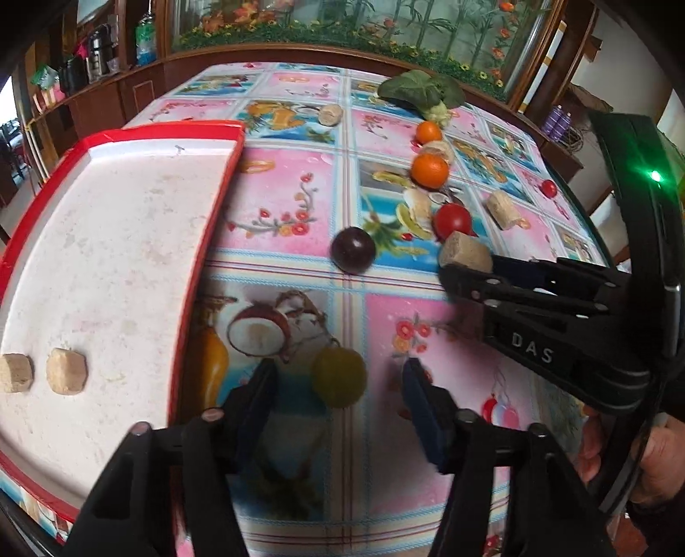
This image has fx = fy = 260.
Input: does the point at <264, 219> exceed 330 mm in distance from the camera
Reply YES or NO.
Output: NO
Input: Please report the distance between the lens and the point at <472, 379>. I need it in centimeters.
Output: 13.7 cm
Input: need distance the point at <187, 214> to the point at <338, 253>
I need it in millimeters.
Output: 109 mm
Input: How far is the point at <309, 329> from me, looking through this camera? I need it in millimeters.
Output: 136 mm
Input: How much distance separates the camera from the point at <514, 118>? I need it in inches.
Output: 35.1 in
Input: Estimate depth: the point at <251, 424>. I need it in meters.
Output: 0.078 m
